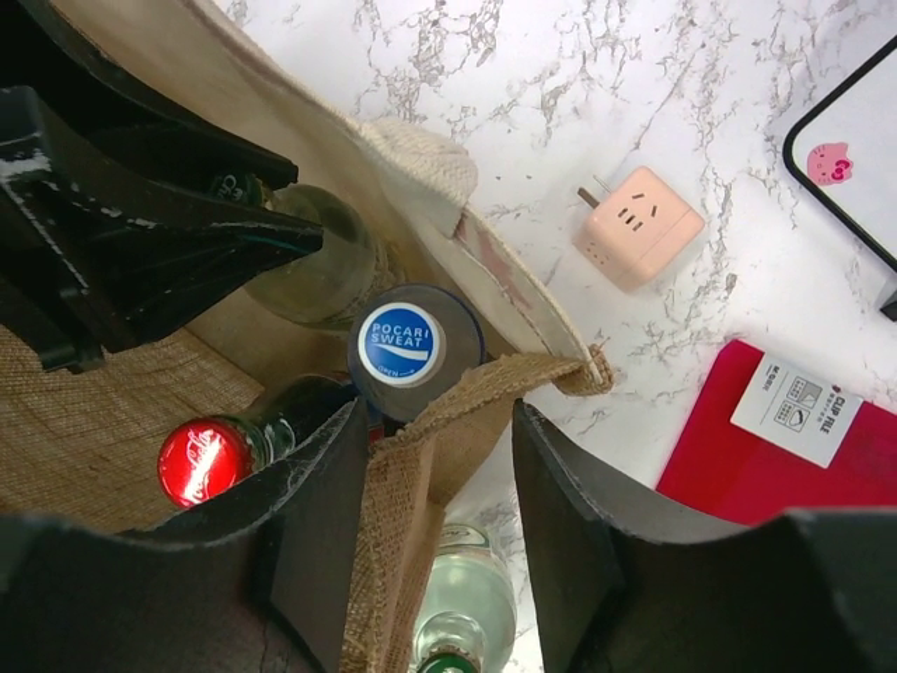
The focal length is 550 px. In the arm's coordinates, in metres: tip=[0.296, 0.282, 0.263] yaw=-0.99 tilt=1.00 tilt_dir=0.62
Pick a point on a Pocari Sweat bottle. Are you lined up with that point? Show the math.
Pocari Sweat bottle: at (415, 337)
Spot straight below the gripper: (441, 413)
Gap right in the image ≈ -0.010 m
Gap up in the image ≈ 0.026 m
Image right, in the arm's axes = (cos(yaw), sin(yaw)) = (cos(-0.99), sin(-0.99)) = (0.549, -0.836)
Image up, in the arm's axes = (-sin(yaw), cos(yaw)) = (0.836, 0.549)
Move = gap right · image right + gap up · image up = -0.010 · (0.549, -0.836) + 0.026 · (0.836, 0.549) = (0.016, 0.023) m
Goal = tip + move = (0.296, 0.282) + (0.016, 0.023) = (0.312, 0.305) m
Distance to move = √(0.016² + 0.023²) = 0.028 m
Lined up (within 0.02 m)? 0.028 ≥ 0.02, so no
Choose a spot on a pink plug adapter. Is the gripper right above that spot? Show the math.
Pink plug adapter: at (634, 232)
Spot straight below the gripper: (441, 413)
Gap right in the image ≈ 0.109 m
Gap up in the image ≈ 0.111 m
Image right, in the arm's axes = (cos(yaw), sin(yaw)) = (cos(-0.99), sin(-0.99)) = (0.549, -0.836)
Image up, in the arm's axes = (-sin(yaw), cos(yaw)) = (0.836, 0.549)
Move = gap right · image right + gap up · image up = 0.109 · (0.549, -0.836) + 0.111 · (0.836, 0.549) = (0.153, -0.030) m
Goal = tip + move = (0.296, 0.282) + (0.153, -0.030) = (0.449, 0.252) m
Distance to move = √(0.153² + (-0.030)²) = 0.156 m
Lined up (within 0.02 m)? 0.156 ≥ 0.02, so no
